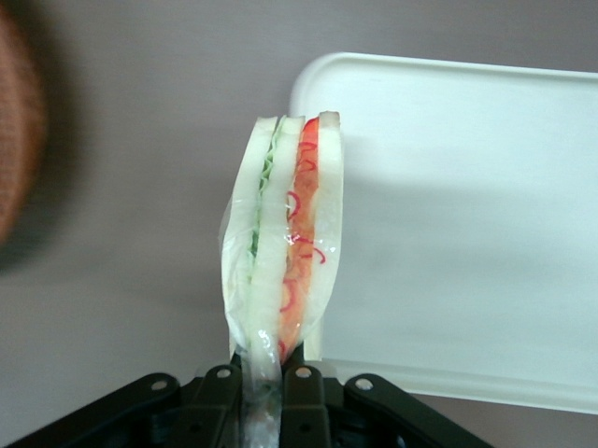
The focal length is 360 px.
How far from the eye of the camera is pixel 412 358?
317 mm

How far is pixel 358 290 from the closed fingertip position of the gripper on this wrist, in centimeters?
15.0

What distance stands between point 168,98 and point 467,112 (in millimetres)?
215

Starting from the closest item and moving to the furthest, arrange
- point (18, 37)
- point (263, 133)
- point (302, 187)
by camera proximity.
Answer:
1. point (302, 187)
2. point (263, 133)
3. point (18, 37)

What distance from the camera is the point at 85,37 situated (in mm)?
254

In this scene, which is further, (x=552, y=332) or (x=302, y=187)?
(x=552, y=332)

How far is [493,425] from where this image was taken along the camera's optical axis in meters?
0.334

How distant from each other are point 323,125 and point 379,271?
14.6cm

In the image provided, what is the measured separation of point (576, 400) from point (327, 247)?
12.44 inches

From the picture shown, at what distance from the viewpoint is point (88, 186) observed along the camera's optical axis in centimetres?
28.8

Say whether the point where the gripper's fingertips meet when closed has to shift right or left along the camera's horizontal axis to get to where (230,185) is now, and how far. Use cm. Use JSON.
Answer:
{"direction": "left", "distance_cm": 4.3}

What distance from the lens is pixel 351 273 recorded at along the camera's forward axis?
297 millimetres

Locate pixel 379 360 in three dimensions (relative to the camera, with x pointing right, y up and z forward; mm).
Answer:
(69, -117, 321)

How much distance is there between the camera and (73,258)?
31.1cm

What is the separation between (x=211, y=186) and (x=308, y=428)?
22.6cm

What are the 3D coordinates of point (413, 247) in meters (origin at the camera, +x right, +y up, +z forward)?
(0.088, -0.015, 0.287)

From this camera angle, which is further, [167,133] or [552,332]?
[552,332]

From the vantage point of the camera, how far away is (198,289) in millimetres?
313

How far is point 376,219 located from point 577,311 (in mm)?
182

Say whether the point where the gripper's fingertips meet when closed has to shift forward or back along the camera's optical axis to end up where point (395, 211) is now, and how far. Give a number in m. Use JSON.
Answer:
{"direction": "forward", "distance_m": 0.115}

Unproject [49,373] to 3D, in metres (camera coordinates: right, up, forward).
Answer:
(-0.247, -0.142, 0.354)

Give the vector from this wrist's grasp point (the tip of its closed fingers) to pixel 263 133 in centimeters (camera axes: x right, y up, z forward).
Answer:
(-0.8, 10.2, 2.7)

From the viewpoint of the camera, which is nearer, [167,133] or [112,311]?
[167,133]

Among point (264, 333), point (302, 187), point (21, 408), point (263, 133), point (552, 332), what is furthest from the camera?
point (21, 408)

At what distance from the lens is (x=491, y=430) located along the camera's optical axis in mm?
336

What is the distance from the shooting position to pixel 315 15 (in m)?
0.243

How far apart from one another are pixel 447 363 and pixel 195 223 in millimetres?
247
